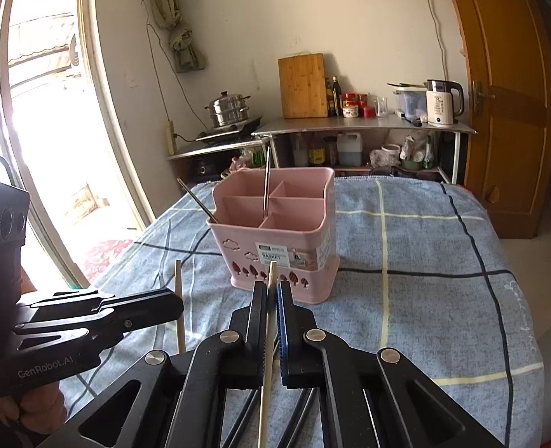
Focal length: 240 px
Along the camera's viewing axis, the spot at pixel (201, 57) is 143.5 cm out.
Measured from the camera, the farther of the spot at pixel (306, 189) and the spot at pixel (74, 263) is the spot at pixel (74, 263).
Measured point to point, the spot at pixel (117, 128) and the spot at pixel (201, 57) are 86.3 cm apart.
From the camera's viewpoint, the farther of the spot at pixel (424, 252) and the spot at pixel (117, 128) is the spot at pixel (117, 128).
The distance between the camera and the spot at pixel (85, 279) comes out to 101.9 cm.
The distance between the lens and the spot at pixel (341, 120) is 124.3 cm.
